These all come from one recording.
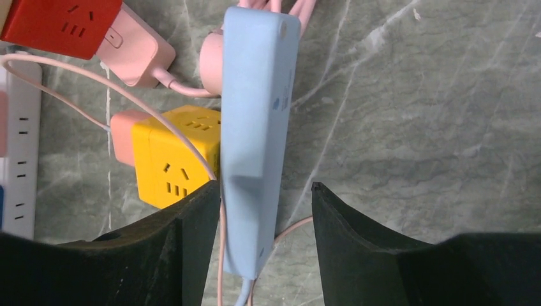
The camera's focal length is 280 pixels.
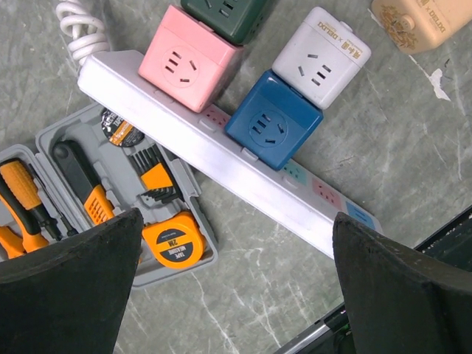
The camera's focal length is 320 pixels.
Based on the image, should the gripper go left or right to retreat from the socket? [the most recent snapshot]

left

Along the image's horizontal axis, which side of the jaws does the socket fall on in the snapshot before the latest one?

left

